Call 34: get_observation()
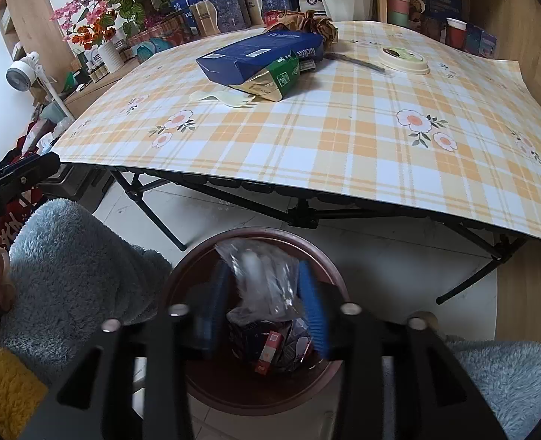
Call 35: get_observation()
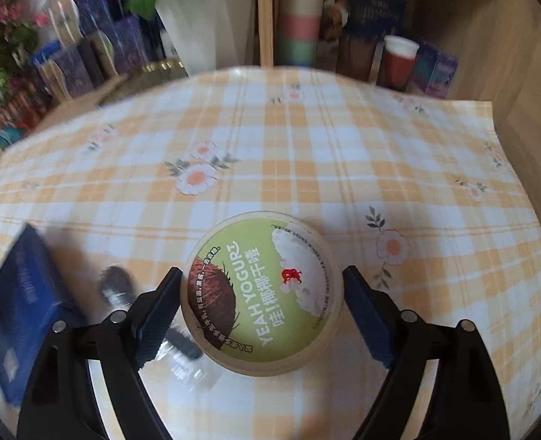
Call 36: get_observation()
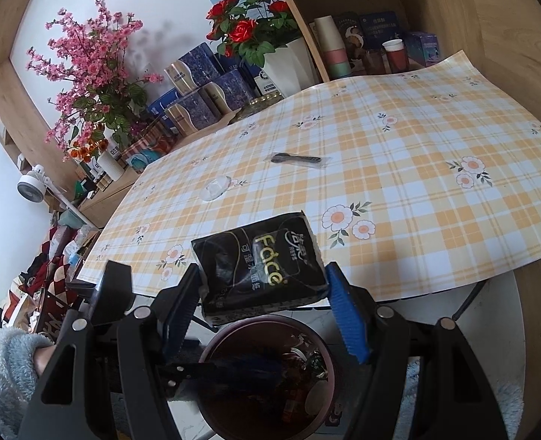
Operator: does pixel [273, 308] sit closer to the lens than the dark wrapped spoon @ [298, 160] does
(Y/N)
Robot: Y
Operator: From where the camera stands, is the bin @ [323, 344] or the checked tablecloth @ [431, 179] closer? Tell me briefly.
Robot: Should be the checked tablecloth.
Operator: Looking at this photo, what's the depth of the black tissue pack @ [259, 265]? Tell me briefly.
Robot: 4.5 inches, roughly.
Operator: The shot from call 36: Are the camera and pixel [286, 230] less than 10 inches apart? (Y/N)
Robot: Y
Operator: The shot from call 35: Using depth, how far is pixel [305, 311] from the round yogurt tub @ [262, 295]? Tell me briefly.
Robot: About 0.8 inches apart.
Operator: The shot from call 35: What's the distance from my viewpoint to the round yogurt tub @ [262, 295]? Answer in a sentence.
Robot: The camera is 4.0 inches from the round yogurt tub @ [262, 295].
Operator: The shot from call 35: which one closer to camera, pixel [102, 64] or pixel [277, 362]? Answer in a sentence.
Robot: It looks like pixel [277, 362] is nearer.
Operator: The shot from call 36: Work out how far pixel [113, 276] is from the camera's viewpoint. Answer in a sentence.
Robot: I'd estimate 6.6 inches.
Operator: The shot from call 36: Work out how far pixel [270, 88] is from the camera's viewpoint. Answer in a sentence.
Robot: I'd estimate 32.9 inches.
